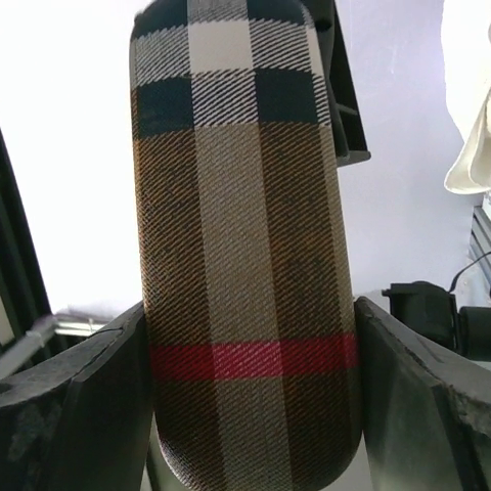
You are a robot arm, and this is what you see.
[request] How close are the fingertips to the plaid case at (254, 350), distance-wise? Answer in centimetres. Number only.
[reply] 4.3
